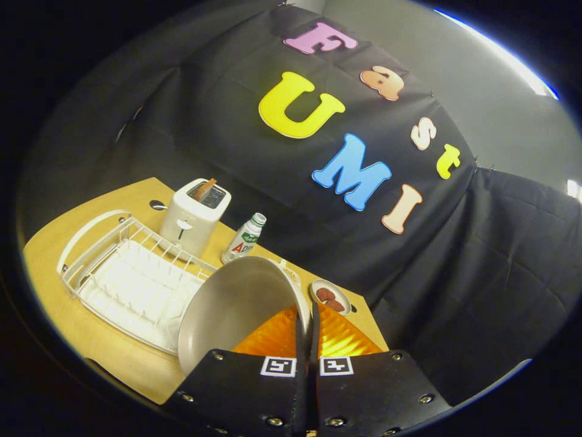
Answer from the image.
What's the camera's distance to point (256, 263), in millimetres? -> 194mm
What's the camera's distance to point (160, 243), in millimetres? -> 408mm
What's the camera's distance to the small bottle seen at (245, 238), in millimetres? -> 495mm
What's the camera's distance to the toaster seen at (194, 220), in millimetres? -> 397mm
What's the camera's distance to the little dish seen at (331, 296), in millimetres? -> 695mm
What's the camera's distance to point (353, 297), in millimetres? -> 859mm
